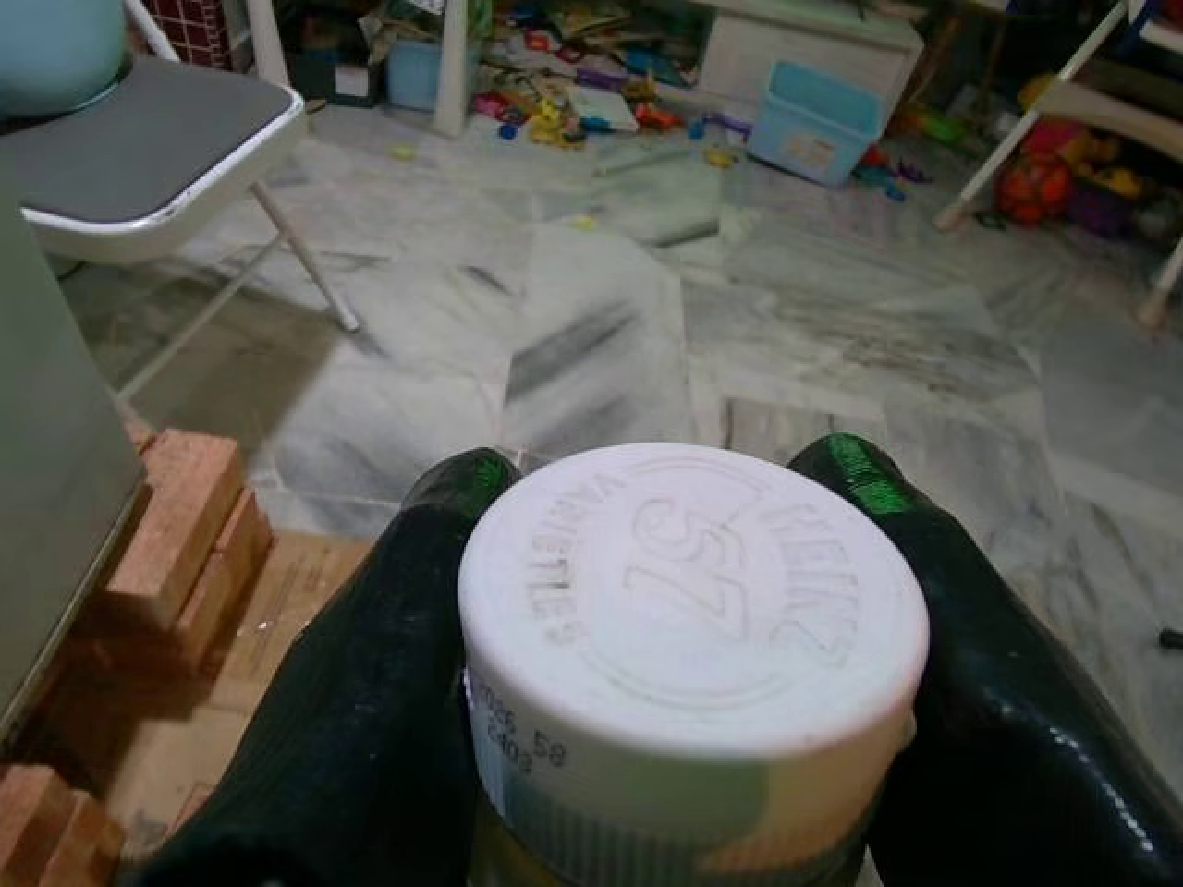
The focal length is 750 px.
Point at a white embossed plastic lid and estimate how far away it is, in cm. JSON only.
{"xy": [679, 599], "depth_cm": 5.9}
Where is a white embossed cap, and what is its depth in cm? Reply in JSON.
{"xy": [695, 636], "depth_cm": 5.7}
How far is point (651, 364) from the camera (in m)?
1.31
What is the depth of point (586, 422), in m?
1.19
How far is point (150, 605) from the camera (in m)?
0.70
